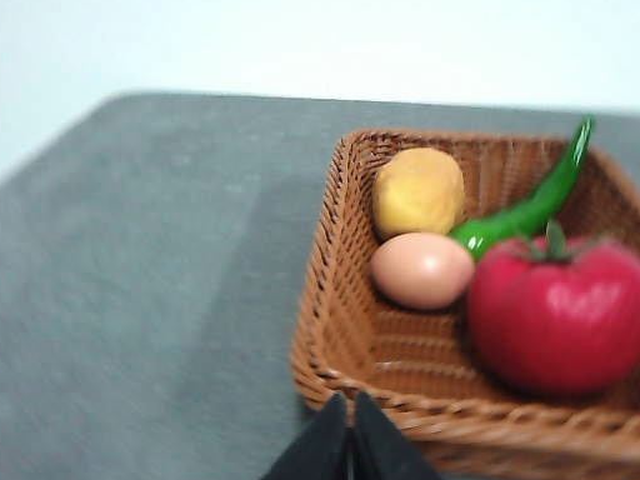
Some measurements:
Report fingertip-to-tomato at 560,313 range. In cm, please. 14.4 cm
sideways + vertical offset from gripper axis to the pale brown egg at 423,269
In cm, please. Right: 3.8 cm / down: 3.5 cm
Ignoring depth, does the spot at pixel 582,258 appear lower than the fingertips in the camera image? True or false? False
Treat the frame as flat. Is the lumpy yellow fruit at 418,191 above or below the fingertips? Above
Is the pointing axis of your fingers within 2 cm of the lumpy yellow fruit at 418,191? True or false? False
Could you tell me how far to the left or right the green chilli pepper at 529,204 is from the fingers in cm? Right: 11.9 cm
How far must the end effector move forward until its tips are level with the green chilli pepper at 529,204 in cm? 27.1 cm
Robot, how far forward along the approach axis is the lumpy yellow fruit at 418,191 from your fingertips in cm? 23.9 cm
